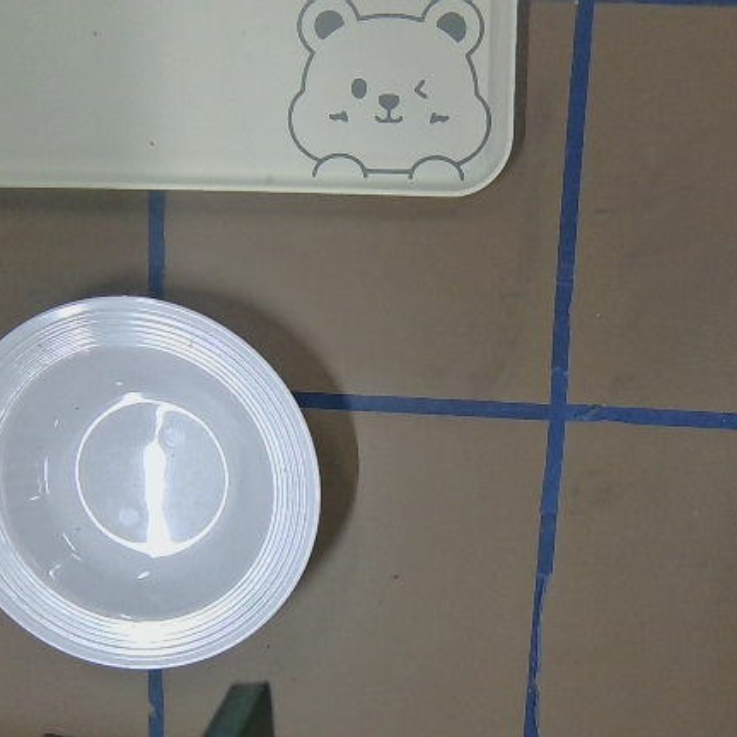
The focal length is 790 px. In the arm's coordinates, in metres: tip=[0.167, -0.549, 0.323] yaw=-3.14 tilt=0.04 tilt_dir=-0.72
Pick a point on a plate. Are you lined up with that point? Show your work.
Plate: pixel (130, 468)
Spot straight below the gripper: (489, 459)
Gap right in the image ≈ -0.221 m
Gap up in the image ≈ -0.002 m
Image right, in the arm's axes = (cos(yaw), sin(yaw)) = (cos(-3.14), sin(-3.14)) = (-1.000, -0.002)
Image up, in the arm's axes = (-sin(yaw), cos(yaw)) = (0.002, -1.000)
Move = gap right × image right + gap up × image up = -0.221 × (-1.000, -0.002) + (-0.002) × (0.002, -1.000) = (0.221, 0.002) m
Goal = tip + move = (0.167, -0.549) + (0.221, 0.002) = (0.388, -0.547) m
Length of the move = √(0.221² + 0.002²) = 0.221 m
Lined up (within 0.02 m)? 0.221 ≥ 0.02, so no
